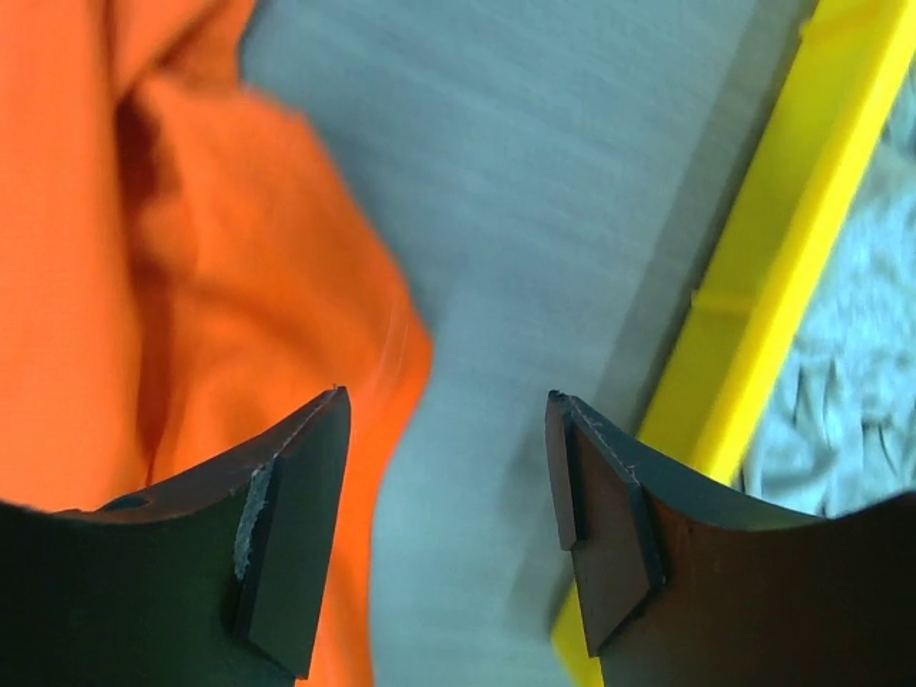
Q: For the orange cloth @ <198, 278>, the stationary target, which direction must the yellow bin @ <856, 49> be moved horizontally in the image?
A: left
Q: Relative to the photo, should the orange cloth @ <198, 278> be pushed down or up so it arrives at the yellow bin @ <856, 49>?
A: up
Q: With a forward move of 2cm, do the fingertips end up short of where they'd be level with the orange cloth @ <198, 278>?
A: Yes
Q: Moving forward 10cm, would the gripper's fingertips stop short of the yellow bin @ <856, 49>?
A: Yes
